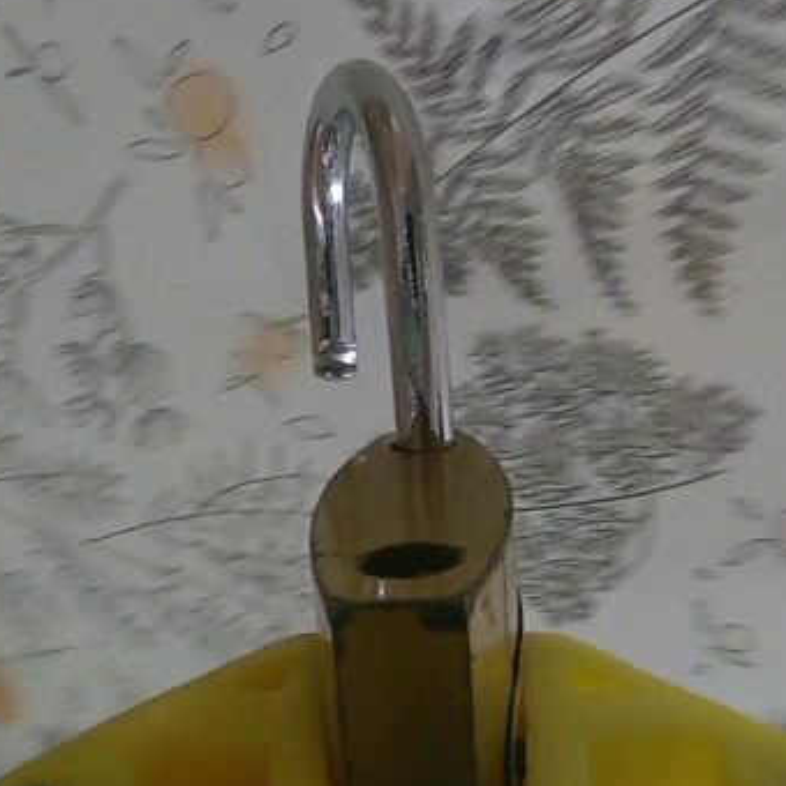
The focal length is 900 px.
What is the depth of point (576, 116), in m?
0.132
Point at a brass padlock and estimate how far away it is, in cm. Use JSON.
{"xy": [414, 516], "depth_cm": 7.8}
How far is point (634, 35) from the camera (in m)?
0.124
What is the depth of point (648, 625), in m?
0.163
